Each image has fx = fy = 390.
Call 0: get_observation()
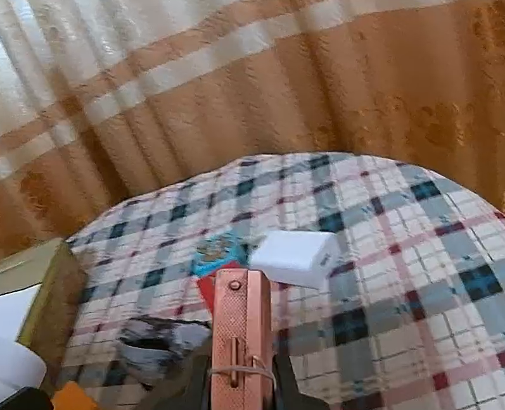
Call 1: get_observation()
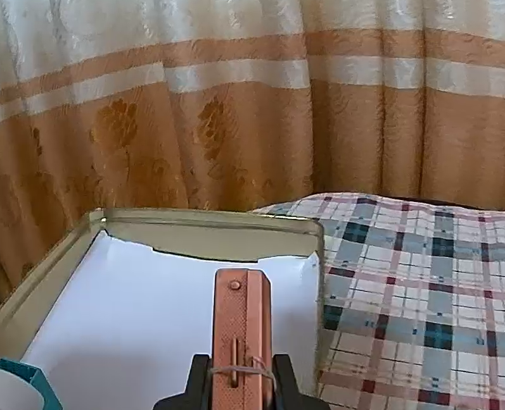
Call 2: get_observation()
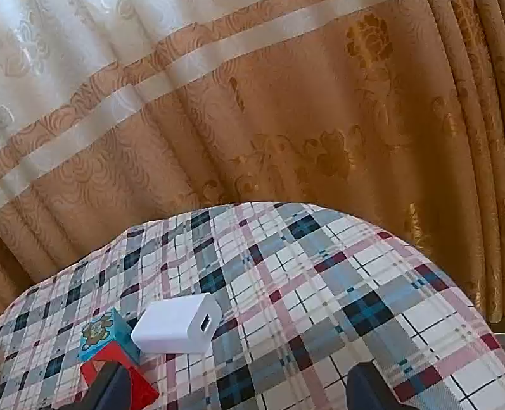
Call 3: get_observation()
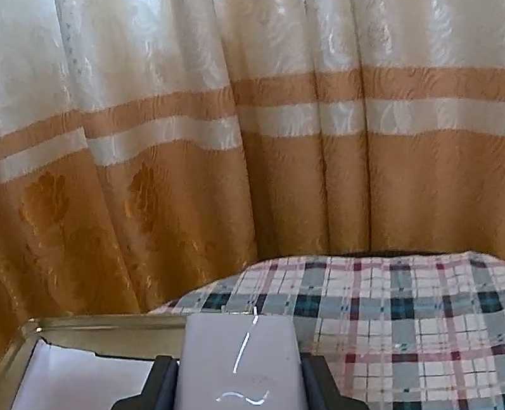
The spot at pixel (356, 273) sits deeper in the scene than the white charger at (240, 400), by 254mm.
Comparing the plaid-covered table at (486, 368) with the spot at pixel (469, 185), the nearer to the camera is the plaid-covered table at (486, 368).
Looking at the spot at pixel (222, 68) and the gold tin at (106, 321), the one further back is the spot at pixel (222, 68).
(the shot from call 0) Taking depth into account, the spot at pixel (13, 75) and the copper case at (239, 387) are 680mm apart.
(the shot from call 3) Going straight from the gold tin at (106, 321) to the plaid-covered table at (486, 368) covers 291mm.
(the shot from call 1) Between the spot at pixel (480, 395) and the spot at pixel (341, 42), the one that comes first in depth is the spot at pixel (480, 395).
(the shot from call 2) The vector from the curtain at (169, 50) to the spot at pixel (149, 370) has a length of 366mm.
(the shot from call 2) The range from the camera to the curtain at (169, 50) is 444mm.
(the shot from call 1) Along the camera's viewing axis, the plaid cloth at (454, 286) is 278mm out.
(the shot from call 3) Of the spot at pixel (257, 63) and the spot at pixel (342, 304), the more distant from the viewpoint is the spot at pixel (257, 63).
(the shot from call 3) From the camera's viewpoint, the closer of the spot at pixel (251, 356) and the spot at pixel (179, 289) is the spot at pixel (251, 356).
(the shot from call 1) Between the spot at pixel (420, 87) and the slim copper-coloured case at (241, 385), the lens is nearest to the slim copper-coloured case at (241, 385).
